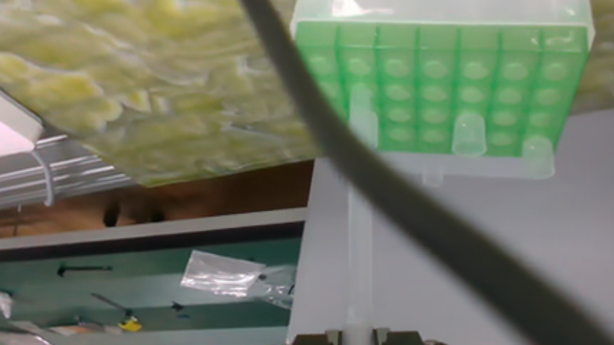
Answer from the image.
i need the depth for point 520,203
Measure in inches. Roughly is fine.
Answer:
About 24 inches
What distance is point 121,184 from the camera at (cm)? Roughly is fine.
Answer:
About 73 centimetres
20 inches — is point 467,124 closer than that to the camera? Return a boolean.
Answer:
True
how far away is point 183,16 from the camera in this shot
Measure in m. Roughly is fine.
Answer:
About 0.47 metres
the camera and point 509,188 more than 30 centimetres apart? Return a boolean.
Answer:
True
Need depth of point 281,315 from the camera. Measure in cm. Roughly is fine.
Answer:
About 138 centimetres
